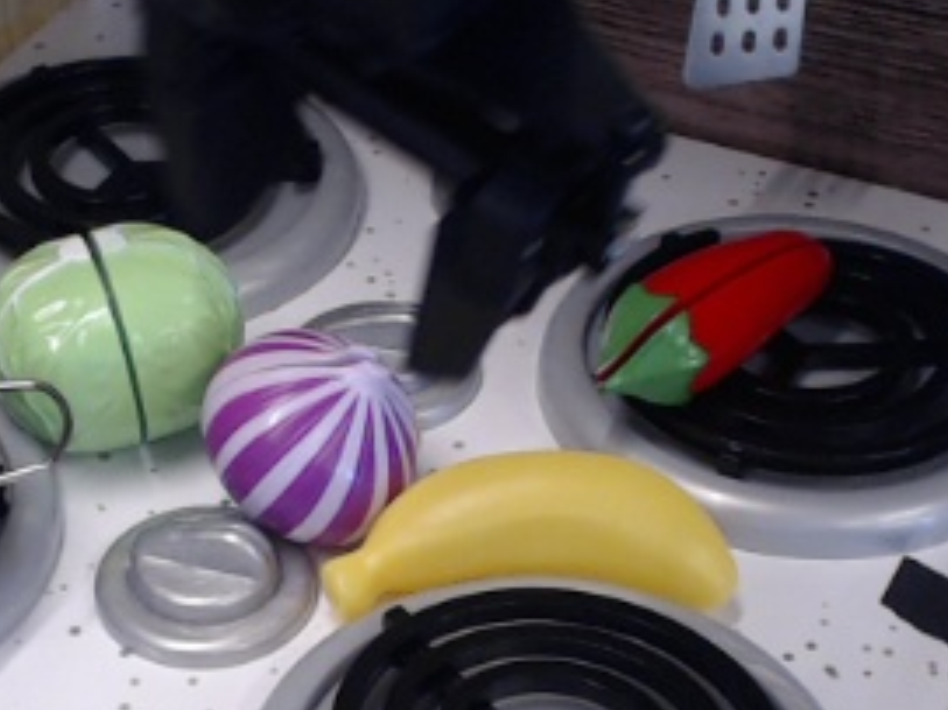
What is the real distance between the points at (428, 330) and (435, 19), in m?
0.060
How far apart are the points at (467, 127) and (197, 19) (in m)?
0.048
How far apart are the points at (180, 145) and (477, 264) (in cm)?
6.5
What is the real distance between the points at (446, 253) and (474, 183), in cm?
1.4
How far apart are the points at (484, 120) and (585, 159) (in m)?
0.020
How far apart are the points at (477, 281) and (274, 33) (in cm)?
5.4
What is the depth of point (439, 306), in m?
0.359
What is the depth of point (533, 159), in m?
0.333
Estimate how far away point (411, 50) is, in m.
0.326
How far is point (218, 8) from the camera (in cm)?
35.2
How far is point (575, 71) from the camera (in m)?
0.328
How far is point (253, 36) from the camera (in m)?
0.357
